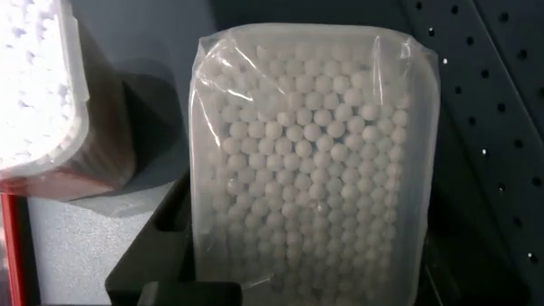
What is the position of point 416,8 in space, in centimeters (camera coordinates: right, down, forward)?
(10.5, -10.5, 21.5)

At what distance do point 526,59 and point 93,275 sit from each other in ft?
0.86

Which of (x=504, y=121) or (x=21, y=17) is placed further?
(x=504, y=121)

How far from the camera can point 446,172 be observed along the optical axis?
0.21 metres

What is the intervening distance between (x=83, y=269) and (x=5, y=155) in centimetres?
8.8

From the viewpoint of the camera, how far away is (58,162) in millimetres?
108

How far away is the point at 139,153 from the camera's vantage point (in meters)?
0.19

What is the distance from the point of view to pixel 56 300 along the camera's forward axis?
6.32 inches

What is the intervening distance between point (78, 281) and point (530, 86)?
0.869 feet

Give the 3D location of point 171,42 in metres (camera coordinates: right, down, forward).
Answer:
(-0.071, -0.079, 0.213)

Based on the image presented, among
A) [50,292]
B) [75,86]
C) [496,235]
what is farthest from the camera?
[496,235]

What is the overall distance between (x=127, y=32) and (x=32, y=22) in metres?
0.10

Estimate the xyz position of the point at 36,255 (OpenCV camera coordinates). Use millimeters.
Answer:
(-129, 56, 163)

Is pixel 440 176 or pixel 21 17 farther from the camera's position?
pixel 440 176

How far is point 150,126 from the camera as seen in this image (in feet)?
0.64

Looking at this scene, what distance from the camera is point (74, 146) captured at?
0.361 feet

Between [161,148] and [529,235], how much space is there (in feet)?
0.75

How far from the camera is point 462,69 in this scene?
7.54 inches

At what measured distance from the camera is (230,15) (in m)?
0.23

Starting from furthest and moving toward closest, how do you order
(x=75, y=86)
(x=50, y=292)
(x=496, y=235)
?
(x=496, y=235), (x=50, y=292), (x=75, y=86)

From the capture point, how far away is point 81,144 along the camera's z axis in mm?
111

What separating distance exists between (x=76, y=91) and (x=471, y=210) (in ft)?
0.79
